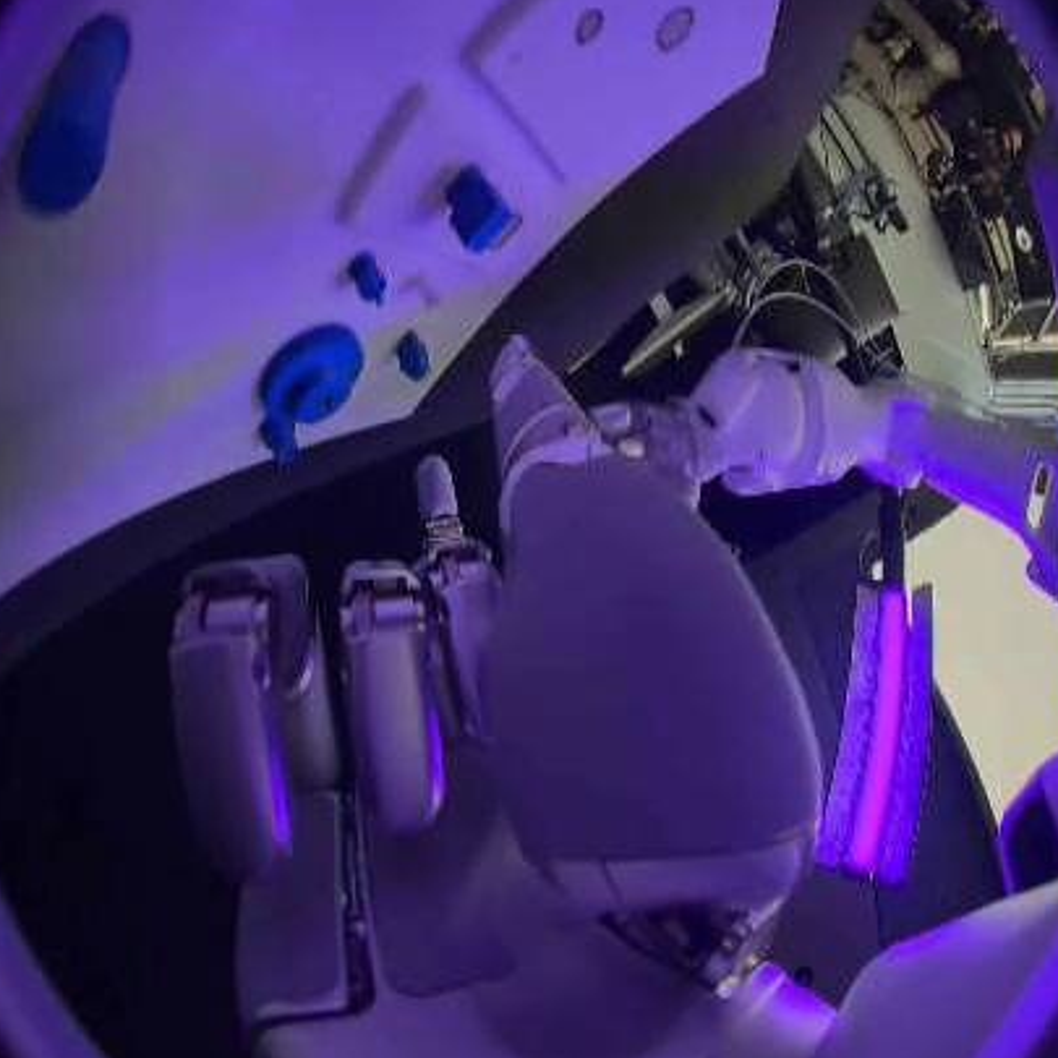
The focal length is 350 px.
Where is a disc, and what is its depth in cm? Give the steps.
Position in the image: (309, 380)
Endpoints: (289, 419), (336, 325)
Apparent span = sqrt((336 - 289)^2 + (419 - 325)^2) = 105 px
Actual span: about 5.0 cm
Depth = focal length * actual span / apparent span = 350 * 5.0 / 105 = 16.7 cm
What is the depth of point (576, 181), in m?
0.17
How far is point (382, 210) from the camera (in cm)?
11.1
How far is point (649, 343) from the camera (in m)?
1.51
